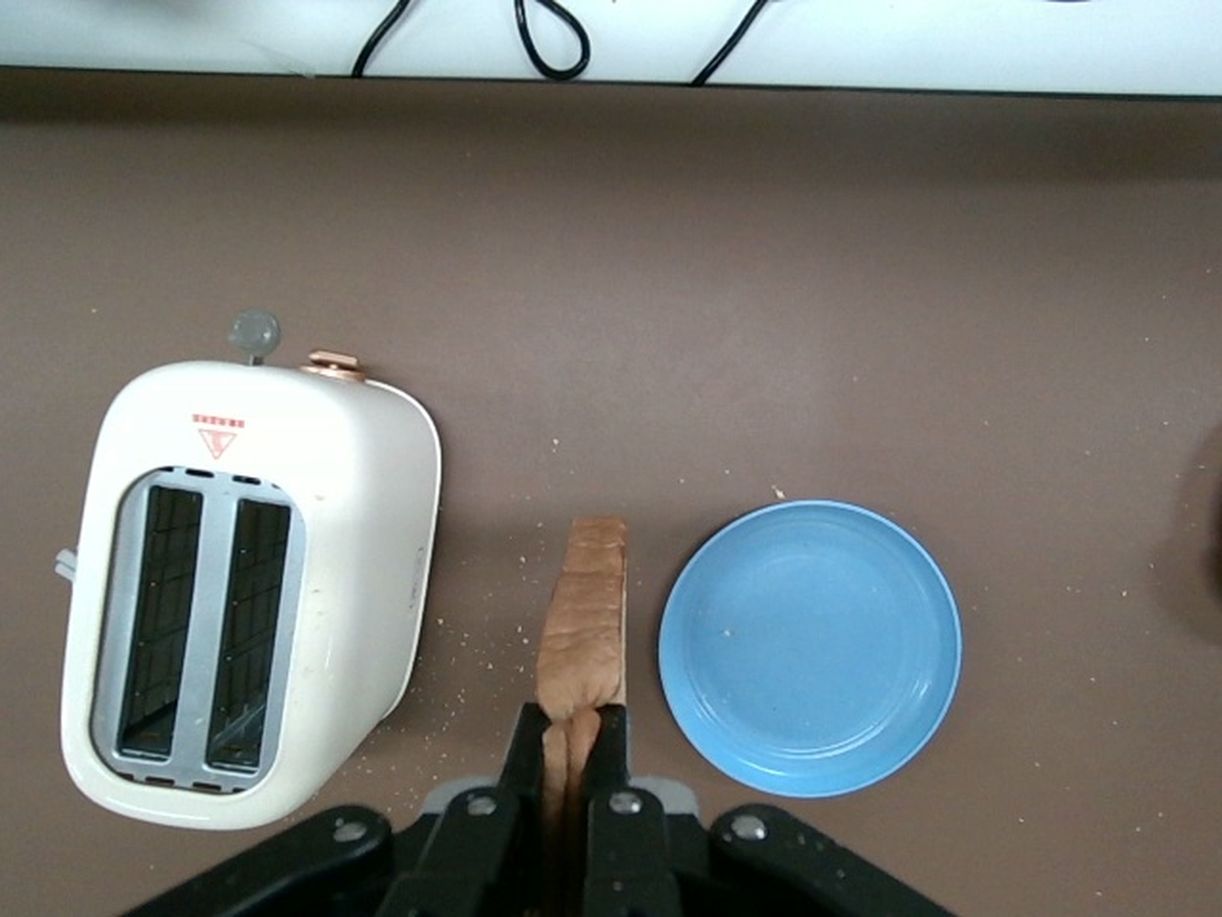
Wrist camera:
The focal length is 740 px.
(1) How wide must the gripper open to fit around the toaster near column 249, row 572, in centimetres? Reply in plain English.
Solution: The toaster near column 249, row 572 has a width of 23.7 cm.
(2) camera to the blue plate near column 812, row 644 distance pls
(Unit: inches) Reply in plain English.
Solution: From the viewpoint of this photo, the blue plate near column 812, row 644 is 19.8 in away.
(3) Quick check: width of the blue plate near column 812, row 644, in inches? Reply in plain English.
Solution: The blue plate near column 812, row 644 measures 7.8 in across.
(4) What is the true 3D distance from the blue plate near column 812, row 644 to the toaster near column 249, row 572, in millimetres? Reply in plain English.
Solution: A straight line from the blue plate near column 812, row 644 to the toaster near column 249, row 572 would be 351 mm long.
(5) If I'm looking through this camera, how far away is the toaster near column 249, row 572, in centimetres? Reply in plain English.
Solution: Relative to the camera, the toaster near column 249, row 572 sits at a depth of 36.2 cm.
